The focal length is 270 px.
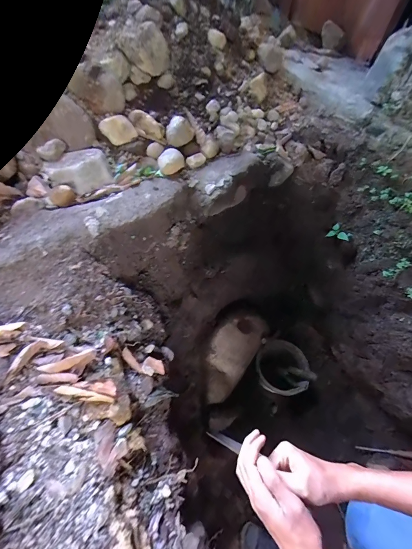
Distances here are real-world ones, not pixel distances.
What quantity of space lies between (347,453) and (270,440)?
323 mm

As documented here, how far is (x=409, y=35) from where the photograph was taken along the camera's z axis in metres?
0.642

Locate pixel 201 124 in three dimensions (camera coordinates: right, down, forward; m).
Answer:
(-0.012, -0.441, 0.799)

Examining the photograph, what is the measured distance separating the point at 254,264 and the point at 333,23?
3.626 feet

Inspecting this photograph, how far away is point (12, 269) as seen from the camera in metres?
0.538

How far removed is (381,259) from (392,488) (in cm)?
69.4

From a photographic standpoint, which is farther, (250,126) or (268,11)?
(268,11)

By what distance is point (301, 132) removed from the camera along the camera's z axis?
3.012ft

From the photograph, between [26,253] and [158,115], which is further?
[158,115]

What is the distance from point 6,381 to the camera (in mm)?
463

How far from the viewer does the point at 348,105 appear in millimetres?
867

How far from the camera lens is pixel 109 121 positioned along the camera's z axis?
2.345 feet

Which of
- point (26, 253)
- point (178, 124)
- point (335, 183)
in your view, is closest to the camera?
point (26, 253)

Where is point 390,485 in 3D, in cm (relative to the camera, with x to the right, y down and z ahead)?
(23.7, 27.1, 34.9)

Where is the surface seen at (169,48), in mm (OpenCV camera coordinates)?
(-109, -670, 806)

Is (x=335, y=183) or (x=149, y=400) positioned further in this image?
(x=335, y=183)

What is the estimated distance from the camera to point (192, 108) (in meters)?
0.815

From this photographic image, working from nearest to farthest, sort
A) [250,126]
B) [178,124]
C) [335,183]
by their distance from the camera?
[178,124] < [250,126] < [335,183]

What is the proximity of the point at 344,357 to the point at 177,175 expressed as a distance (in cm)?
92.6

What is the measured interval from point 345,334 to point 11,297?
3.564 feet

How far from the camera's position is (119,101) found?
732 millimetres

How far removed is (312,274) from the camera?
1073 millimetres

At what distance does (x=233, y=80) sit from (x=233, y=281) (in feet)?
2.364
